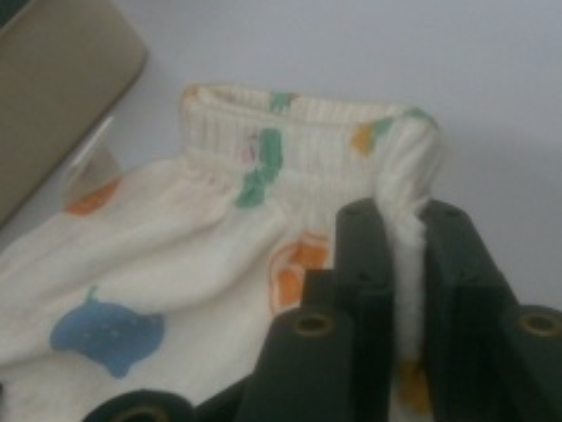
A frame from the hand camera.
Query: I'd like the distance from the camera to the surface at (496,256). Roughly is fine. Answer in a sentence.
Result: The surface at (496,256) appears at a camera distance of 180 millimeters.
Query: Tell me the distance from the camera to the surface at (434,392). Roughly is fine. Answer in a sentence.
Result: In this image, the depth of the surface at (434,392) is roughly 80 millimeters.
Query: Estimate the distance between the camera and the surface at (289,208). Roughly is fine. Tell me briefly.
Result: The surface at (289,208) is at a depth of 132 millimeters.
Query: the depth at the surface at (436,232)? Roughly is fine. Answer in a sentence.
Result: From where the picture was taken, the surface at (436,232) is about 85 millimeters away.
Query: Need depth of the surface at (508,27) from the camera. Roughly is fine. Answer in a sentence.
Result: Judging by eye, the surface at (508,27) is 226 millimeters from the camera.
